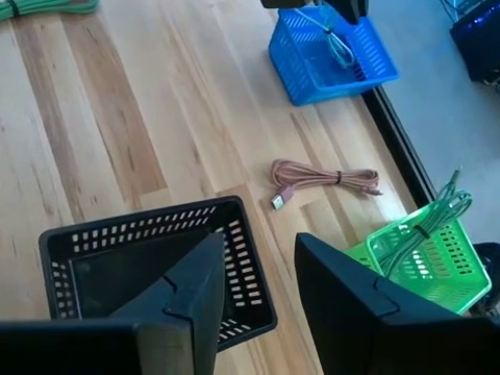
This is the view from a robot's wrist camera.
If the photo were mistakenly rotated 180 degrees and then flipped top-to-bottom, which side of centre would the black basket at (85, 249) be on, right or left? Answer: Right.
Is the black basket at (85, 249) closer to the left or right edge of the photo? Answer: Left.
